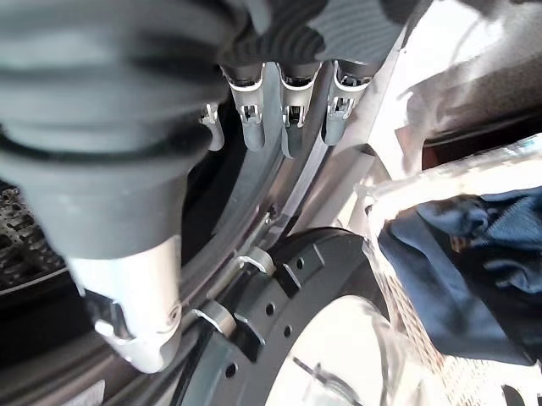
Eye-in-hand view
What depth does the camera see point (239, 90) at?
~12.9 cm
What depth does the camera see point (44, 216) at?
~5.7 cm
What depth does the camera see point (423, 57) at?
~49.4 cm
